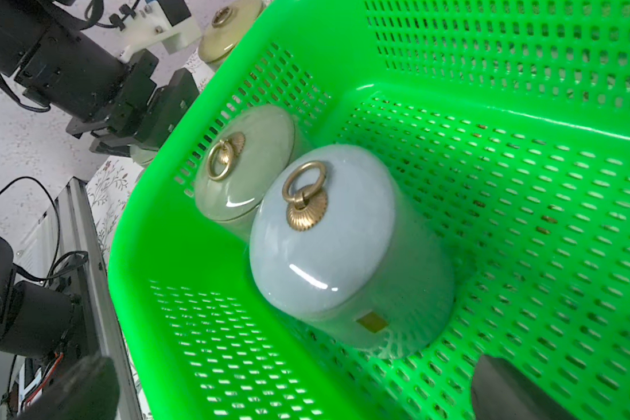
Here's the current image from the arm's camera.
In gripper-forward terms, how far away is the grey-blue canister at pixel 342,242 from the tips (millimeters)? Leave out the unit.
68
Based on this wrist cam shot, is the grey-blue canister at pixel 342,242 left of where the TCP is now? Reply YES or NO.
NO
